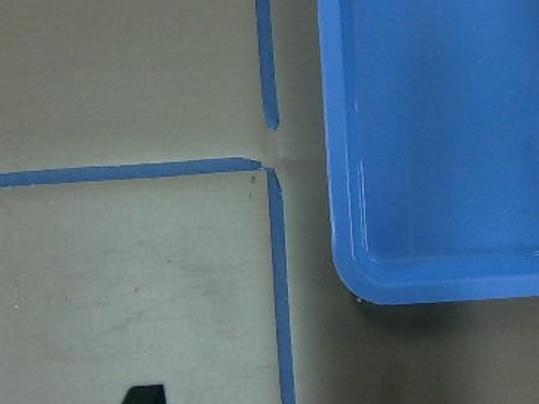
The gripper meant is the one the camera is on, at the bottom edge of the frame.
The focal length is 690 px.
<question>What's the approach-axis offset to the blue tray located at (x=477, y=15) from the fingertips?
A. 13.6 inches B. 29.1 inches C. 19.9 inches D. 42.6 inches</question>
<answer>A</answer>
<question>on the wrist cam picture how far up or down is the blue tray located at (x=477, y=15) from where the fingers aim
A. 4.4 inches up B. 4.4 inches down</question>
<answer>A</answer>
<question>The blue tray located at (x=477, y=15) is on the left or the right of the end effector?
A. left B. right</question>
<answer>B</answer>
